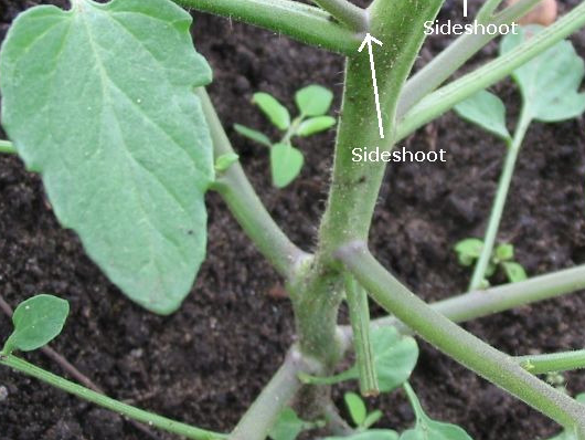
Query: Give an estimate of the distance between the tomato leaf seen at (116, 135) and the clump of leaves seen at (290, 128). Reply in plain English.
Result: About 0.157 meters.
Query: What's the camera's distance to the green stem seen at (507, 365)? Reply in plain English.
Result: I'd estimate 0.296 meters.
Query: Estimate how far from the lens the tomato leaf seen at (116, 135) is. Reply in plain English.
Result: Around 0.258 meters.
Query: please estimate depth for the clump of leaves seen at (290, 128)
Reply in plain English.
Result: Somewhere near 0.412 meters.
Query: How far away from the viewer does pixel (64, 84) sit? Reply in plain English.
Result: Roughly 0.259 meters from the viewpoint.
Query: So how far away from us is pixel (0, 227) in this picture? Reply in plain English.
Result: Around 0.395 meters.
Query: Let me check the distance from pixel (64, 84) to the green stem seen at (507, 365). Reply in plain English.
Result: The distance is about 0.117 meters.
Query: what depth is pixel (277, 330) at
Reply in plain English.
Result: The depth is 0.426 meters.
